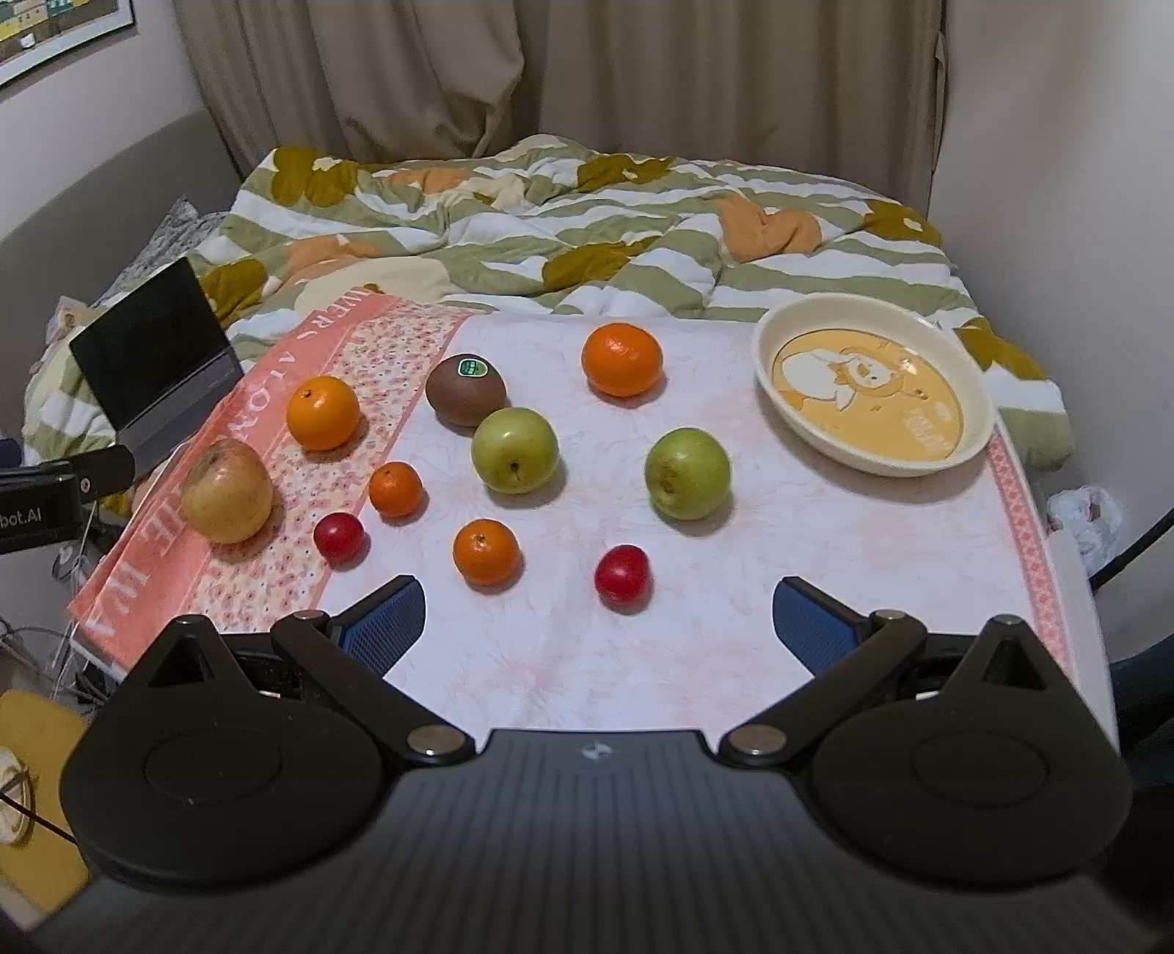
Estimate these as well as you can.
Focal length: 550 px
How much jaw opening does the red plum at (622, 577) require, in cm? 3.0 cm.
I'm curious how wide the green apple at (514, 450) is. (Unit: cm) 5.5 cm.
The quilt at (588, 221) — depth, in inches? 39.2 in.
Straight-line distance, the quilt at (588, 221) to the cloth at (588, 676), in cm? 91.9 cm.
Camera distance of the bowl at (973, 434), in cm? 33.5 cm.
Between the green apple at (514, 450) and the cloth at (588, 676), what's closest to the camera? The cloth.
